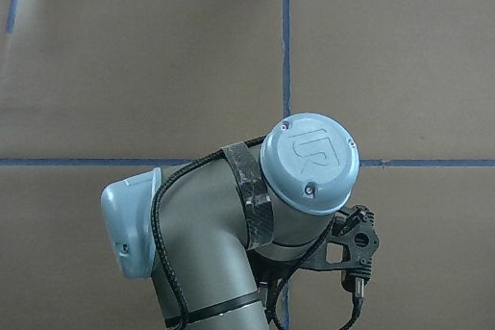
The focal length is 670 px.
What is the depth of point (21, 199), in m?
0.877
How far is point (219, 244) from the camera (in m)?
0.494
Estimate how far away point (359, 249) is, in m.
0.660
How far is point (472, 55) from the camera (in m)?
0.970
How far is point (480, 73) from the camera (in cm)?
95.1
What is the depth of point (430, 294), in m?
0.837
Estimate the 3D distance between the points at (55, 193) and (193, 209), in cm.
46.6
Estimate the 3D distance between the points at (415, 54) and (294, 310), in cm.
41.7
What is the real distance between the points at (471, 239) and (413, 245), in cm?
7.6
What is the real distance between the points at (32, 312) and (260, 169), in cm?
45.8
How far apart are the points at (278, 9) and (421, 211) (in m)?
0.372
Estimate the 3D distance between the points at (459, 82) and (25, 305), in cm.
64.8
